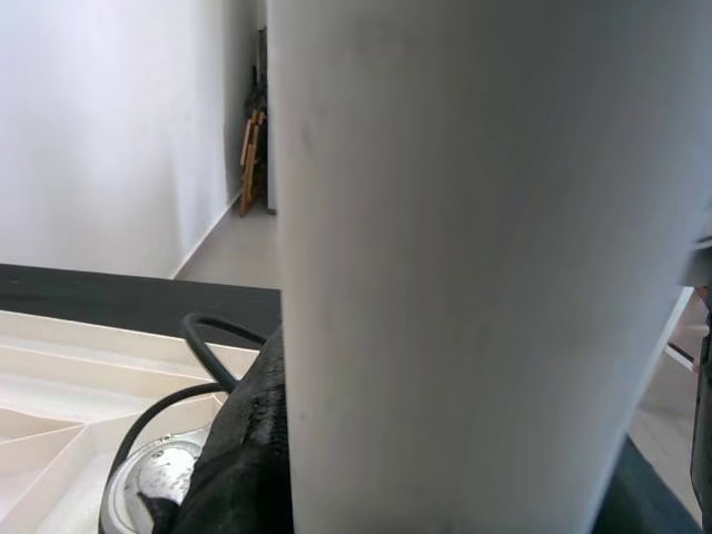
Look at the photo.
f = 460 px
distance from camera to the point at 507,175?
1.8 inches
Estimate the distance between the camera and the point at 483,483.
2.3 inches
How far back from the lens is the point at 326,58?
1.9 inches
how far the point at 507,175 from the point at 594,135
0.4 inches
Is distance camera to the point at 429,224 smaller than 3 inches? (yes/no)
Yes
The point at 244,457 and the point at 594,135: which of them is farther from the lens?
The point at 244,457
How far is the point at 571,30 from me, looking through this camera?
1.6 inches
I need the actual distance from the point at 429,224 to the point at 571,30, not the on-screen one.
0.9 inches
